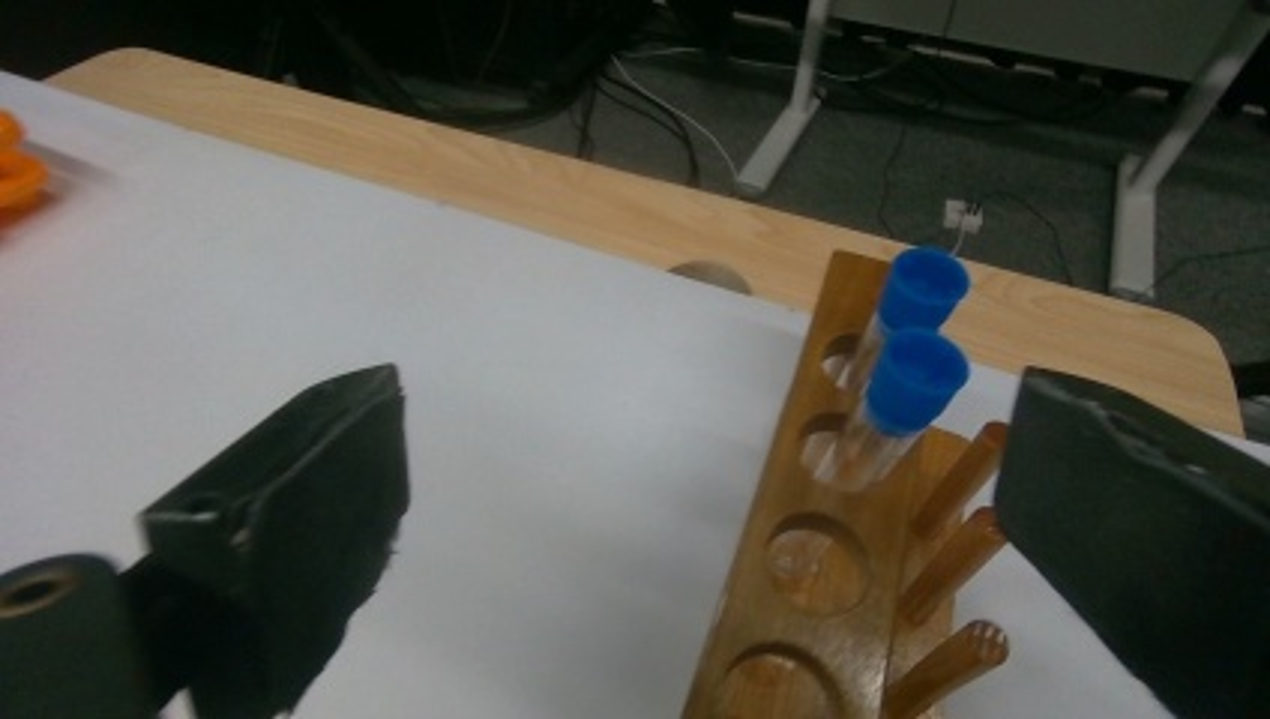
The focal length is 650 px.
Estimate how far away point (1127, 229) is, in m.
1.282
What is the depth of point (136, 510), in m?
0.240
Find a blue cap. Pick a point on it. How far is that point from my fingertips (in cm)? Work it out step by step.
Where the fingertips would meet: pixel (685, 396), depth ≈ 11.2 cm
Blue cap: pixel (924, 366), depth ≈ 12.5 cm
Forward = object depth − fingertip depth = 12.5 − 11.2 = 1.3 cm
Right of the fingertips ≈ 4.7 cm
Down from the fingertips ≈ -0.5 cm
Distance = √(forward² + right² + down²) = √(1.3² + 4.7² + (-0.5)²) = 4.9 cm
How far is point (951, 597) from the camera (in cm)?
20.3
